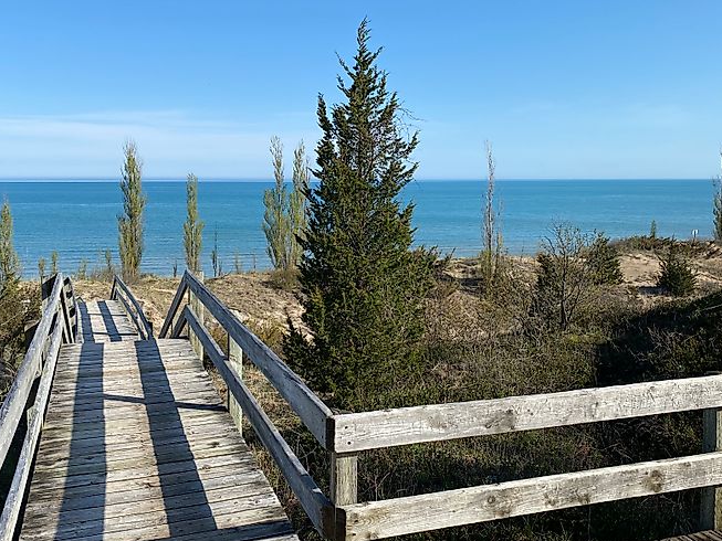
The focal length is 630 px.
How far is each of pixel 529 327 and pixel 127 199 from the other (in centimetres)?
2078

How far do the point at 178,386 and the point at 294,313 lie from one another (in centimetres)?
1385

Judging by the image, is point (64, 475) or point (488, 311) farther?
point (488, 311)

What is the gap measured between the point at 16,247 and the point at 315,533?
59.1 m

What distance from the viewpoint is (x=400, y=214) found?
11770 millimetres

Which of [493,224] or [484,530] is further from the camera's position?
[493,224]

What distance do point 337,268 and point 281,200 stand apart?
2087 cm

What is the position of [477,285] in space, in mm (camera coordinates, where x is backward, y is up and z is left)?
(-23139, -536, -4235)

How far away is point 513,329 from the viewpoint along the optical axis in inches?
537

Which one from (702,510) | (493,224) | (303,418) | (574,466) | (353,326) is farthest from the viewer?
(493,224)

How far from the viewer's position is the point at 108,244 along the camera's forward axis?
193 feet

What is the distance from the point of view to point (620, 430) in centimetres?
796

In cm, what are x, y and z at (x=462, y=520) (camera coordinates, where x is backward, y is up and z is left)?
(-306, -119, -48)

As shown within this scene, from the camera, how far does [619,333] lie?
12.1m

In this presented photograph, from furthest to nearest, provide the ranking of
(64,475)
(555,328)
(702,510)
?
(555,328) → (64,475) → (702,510)

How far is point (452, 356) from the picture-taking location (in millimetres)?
11988

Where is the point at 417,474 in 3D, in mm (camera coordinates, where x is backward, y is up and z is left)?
(-6669, -2111, -586)

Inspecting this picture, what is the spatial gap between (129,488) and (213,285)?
18.8m

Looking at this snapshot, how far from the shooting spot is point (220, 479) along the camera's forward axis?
177 inches

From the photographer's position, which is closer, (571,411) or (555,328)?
(571,411)

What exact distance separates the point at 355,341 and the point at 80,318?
759 cm

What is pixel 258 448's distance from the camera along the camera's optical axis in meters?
7.83

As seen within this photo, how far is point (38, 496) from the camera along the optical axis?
4.30 metres
